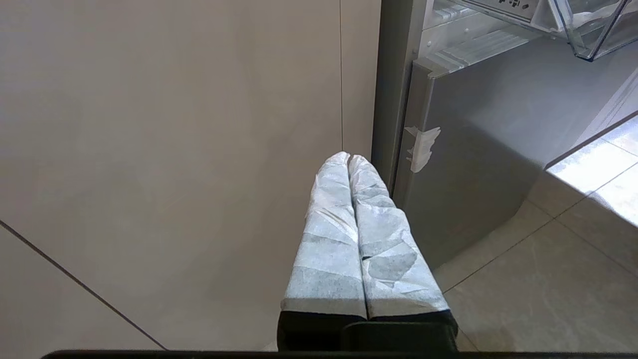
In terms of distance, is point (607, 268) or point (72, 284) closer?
point (72, 284)

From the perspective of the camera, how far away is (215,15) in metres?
0.347

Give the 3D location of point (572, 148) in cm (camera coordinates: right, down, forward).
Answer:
(115.8, -14.5, 149.0)

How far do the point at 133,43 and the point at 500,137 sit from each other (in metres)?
0.693

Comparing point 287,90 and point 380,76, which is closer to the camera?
point 287,90

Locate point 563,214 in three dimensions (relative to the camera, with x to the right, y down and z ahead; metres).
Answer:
(0.945, 0.130, 1.261)

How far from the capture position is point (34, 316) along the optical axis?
0.491 metres

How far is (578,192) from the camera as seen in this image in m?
1.324

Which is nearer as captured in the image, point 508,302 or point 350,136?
point 350,136

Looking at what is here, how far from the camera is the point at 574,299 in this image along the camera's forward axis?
3.408ft

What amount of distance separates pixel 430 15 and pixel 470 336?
36.86 inches

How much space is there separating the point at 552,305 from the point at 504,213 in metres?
0.318

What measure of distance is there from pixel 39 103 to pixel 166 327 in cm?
52.6

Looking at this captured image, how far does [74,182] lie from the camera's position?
390mm

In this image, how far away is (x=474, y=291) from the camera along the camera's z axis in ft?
3.560

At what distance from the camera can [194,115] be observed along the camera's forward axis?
410mm

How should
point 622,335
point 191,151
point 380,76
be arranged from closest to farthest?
point 191,151 < point 380,76 < point 622,335

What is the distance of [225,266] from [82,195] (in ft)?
0.997

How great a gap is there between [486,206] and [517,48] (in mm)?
562

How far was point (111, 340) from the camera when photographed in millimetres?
619

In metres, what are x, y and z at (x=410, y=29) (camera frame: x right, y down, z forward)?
(0.135, -0.222, 0.483)

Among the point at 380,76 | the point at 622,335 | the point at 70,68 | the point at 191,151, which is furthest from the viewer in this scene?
the point at 622,335

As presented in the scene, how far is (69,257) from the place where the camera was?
1.488 ft
